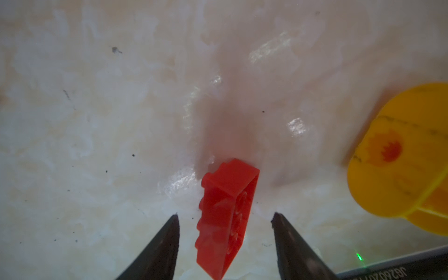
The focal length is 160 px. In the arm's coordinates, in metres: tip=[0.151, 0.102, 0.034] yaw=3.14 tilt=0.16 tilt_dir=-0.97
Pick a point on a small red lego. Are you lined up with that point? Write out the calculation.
Small red lego: pixel (229, 185)
Spot straight below the gripper: (224, 223)
Gap right in the image ≈ 0.003 m
Gap up in the image ≈ 0.026 m
Image right, in the arm's axes = (cos(yaw), sin(yaw)) = (cos(3.14), sin(3.14)) = (-1.000, 0.002)
Image up, in the arm's axes = (-sin(yaw), cos(yaw)) = (-0.002, -1.000)
Move = gap right * image right + gap up * image up = 0.003 * (-1.000, 0.002) + 0.026 * (-0.002, -1.000) = (-0.003, -0.026) m
New position = tip + move = (0.151, 0.102) + (-0.003, -0.026) = (0.148, 0.076) m
Length of the move = sqrt((-0.003)^2 + (-0.026)^2) = 0.026 m
Lined up (within 0.02 m)? 0.026 >= 0.02, so no
